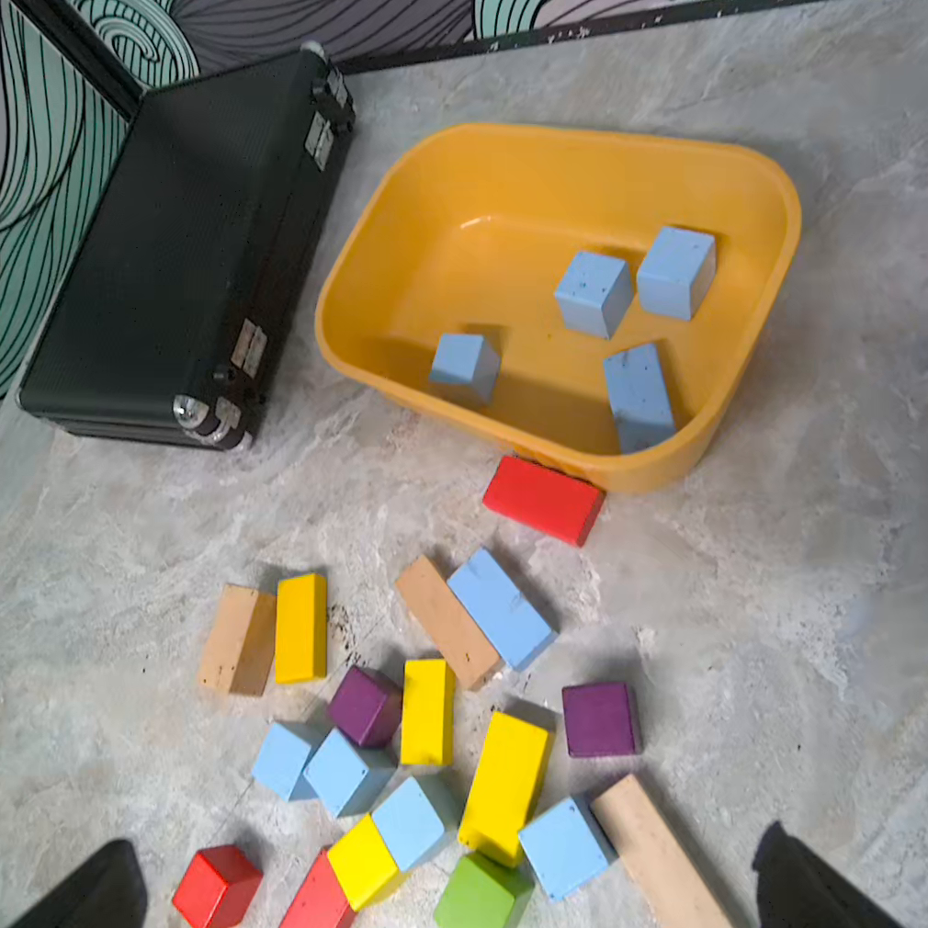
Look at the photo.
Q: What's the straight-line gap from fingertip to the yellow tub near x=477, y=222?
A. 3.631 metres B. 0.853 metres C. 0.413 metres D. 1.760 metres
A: C
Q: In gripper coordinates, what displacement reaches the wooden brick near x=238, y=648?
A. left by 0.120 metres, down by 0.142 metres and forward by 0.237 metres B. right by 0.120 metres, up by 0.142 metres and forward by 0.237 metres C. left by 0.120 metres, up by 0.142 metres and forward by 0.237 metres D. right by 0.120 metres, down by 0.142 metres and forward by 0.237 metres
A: A
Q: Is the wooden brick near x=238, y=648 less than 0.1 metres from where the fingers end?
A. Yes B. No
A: B
